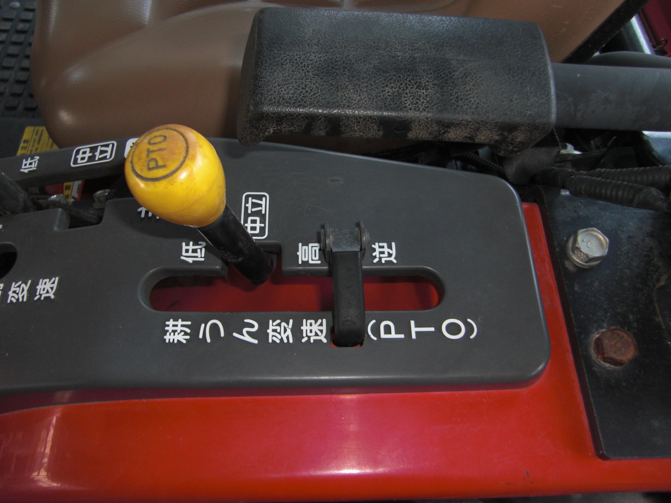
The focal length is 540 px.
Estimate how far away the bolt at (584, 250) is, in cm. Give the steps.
Opposite edges: (566, 247), (608, 247)
Actual span: about 2.3 cm
Span in the image = 608 - 566 = 42 px
Distance from the camera = focal length * actual span / span in the image = 540 * 2.3 / 42 = 29.6 cm
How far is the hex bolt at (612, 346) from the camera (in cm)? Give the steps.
Opposite edges: (592, 346), (637, 346)
Actual span: about 2.3 cm
Span in the image = 637 - 592 = 45 px
Distance from the camera = focal length * actual span / span in the image = 540 * 2.3 / 45 = 27.6 cm
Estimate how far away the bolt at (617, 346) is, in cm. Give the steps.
Opposite edges: (592, 348), (637, 348)
Actual span: about 2.3 cm
Span in the image = 637 - 592 = 45 px
Distance from the camera = focal length * actual span / span in the image = 540 * 2.3 / 45 = 27.6 cm
